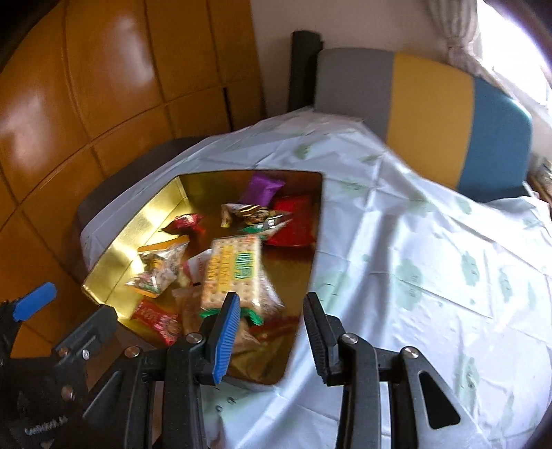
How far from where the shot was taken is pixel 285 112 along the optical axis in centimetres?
126.4

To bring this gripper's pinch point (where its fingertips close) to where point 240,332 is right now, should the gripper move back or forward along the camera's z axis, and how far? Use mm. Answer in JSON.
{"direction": "forward", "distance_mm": 39}

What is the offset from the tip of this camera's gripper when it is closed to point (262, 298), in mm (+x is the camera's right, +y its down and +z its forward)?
(-9, 15, 57)

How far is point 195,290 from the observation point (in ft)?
0.674

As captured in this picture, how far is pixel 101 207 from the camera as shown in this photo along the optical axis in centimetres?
46.4

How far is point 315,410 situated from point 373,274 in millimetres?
164

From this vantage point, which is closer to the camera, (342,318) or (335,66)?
(342,318)

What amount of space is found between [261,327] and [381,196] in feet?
0.954

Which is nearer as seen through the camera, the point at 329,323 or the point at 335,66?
the point at 329,323

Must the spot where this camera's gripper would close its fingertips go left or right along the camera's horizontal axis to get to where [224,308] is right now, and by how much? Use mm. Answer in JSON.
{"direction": "left", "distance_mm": 24}

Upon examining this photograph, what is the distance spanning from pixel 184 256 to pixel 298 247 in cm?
16.0

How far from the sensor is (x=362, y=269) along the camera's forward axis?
0.237m

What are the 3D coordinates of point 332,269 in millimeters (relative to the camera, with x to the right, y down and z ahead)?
(72, 33, 240)

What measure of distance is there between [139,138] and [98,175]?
0.791 feet

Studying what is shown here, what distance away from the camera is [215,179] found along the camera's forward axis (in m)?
0.356

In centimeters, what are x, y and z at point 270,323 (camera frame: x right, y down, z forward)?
(0.0, 7.2, 17.6)

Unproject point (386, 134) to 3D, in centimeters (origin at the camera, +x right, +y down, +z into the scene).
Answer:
(50.6, -46.4, 74.2)

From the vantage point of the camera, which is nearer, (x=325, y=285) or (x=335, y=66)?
(x=325, y=285)

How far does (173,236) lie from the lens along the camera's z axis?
0.322 metres

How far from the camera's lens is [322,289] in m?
0.224

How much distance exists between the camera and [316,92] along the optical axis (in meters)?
0.824

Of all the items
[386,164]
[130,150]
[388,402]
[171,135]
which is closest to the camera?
[388,402]

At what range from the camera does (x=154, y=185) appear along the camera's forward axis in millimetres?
463

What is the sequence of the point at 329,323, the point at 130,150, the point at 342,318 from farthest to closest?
the point at 130,150 > the point at 342,318 > the point at 329,323

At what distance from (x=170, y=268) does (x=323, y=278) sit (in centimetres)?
18.1

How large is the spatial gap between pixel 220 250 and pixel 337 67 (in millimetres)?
1007

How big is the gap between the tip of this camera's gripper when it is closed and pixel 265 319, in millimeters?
59
